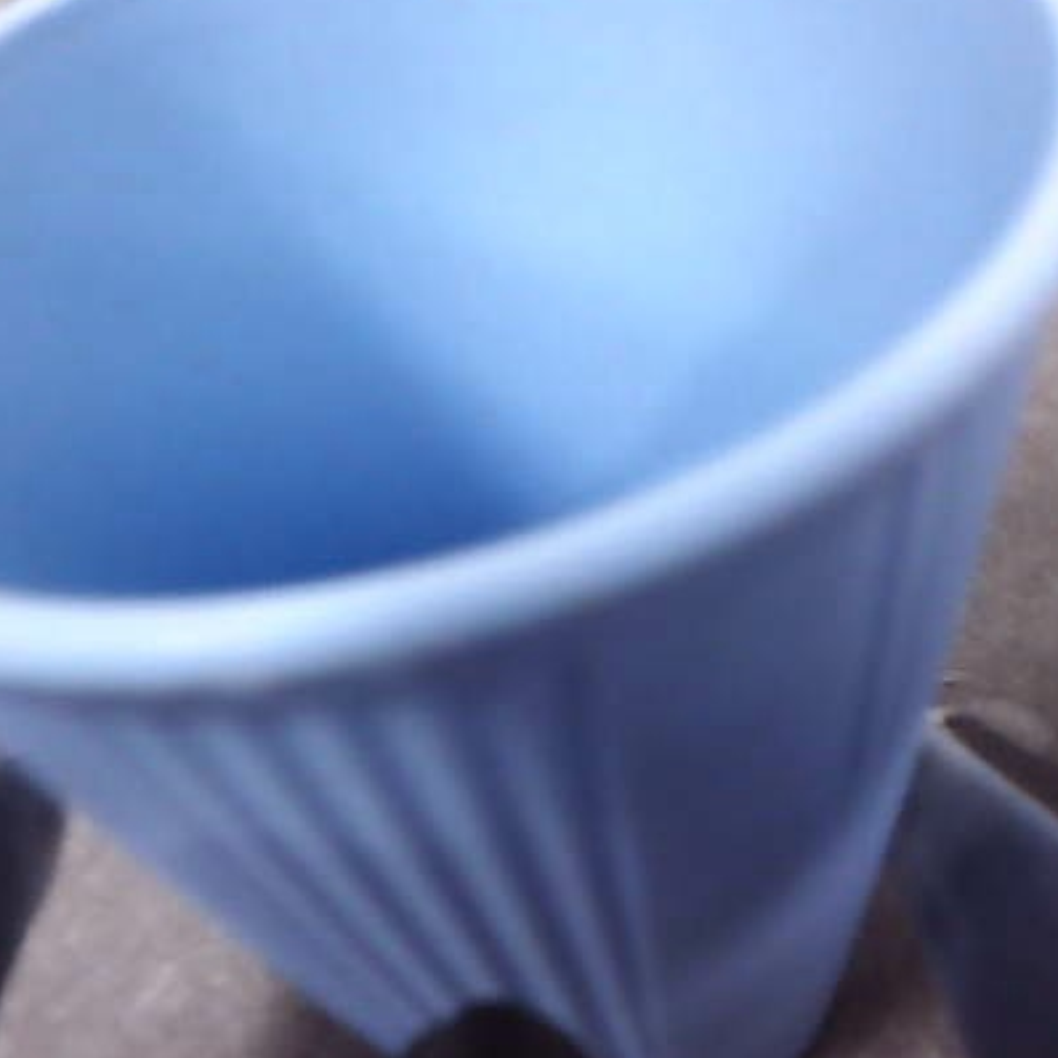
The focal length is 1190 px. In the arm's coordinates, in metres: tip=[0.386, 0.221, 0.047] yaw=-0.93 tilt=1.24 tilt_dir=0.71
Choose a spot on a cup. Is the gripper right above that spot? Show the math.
Cup: pixel (482, 501)
Going straight down, the gripper lands at: (513, 849)
Gap right in the image: about 0.003 m
Gap up in the image: about 0.022 m
Image right, in the arm's axes = (cos(yaw), sin(yaw)) = (cos(-0.93), sin(-0.93)) = (0.598, -0.802)
Image up, in the arm's axes = (-sin(yaw), cos(yaw)) = (0.802, 0.598)
Move = gap right * image right + gap up * image up = 0.003 * (0.598, -0.802) + 0.022 * (0.802, 0.598) = (0.019, 0.011) m
Target = tip + move = (0.386, 0.221) + (0.019, 0.011) = (0.405, 0.232) m
Length of the move = sqrt(0.019^2 + 0.011^2) = 0.022 m
Lined up (within 0.02 m)? 0.022 >= 0.02, so no
